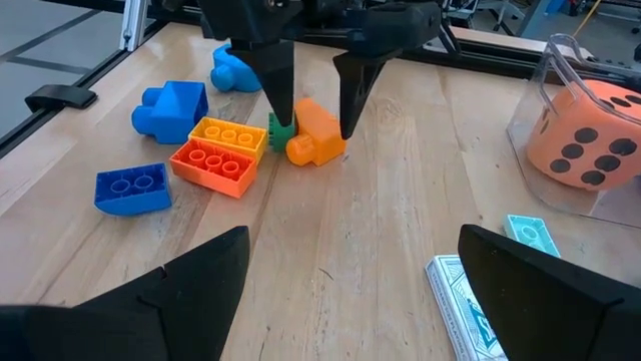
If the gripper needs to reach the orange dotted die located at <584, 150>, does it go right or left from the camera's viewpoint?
right
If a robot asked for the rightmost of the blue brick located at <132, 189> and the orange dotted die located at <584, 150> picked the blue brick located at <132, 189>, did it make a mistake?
yes
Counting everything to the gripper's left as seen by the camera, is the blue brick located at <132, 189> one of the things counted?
yes
